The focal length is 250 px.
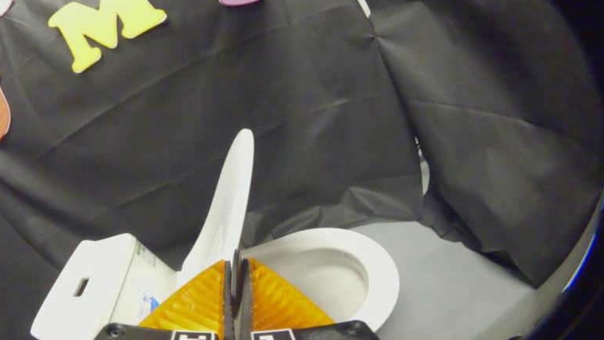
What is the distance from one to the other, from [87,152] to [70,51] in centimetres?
46.8

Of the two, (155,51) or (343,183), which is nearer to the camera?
(155,51)

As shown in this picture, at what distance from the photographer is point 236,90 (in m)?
0.859

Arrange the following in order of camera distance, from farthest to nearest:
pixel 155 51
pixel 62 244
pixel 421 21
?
pixel 62 244 → pixel 155 51 → pixel 421 21

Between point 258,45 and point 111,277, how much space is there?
3.047 ft

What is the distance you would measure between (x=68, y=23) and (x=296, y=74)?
922 millimetres

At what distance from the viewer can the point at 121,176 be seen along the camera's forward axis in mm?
809

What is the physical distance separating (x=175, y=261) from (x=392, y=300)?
3.637 feet

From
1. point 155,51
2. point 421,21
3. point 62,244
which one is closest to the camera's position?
point 421,21

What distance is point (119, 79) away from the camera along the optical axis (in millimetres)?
644

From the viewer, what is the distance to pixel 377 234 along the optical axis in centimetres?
114.5

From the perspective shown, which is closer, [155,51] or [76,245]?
[155,51]

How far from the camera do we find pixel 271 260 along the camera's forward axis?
52.4cm

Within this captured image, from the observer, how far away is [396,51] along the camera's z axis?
0.761 meters

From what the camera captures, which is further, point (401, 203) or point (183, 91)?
point (401, 203)

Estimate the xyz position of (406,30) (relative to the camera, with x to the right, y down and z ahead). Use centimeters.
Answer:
(38.0, -50.0, 64.6)

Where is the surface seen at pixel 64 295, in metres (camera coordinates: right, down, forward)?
(-0.428, 0.298, 0.253)

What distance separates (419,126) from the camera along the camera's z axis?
2.945 feet

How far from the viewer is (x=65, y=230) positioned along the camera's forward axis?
0.763 m

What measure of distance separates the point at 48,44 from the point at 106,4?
289 mm

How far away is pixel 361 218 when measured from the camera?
3.965 ft

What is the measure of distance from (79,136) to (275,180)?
33.81 inches

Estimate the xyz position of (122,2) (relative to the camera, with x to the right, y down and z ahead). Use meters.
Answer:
(-0.551, -0.668, 0.492)
